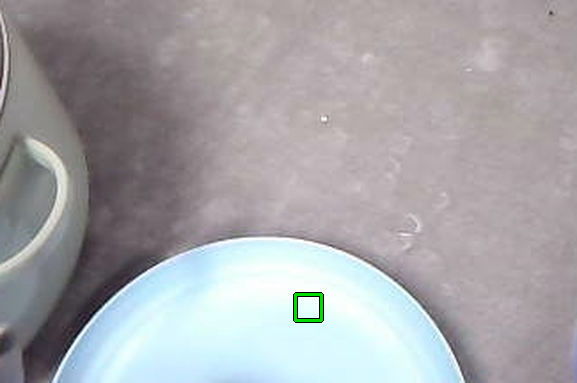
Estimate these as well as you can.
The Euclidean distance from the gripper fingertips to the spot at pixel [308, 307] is 28.2 centimeters.
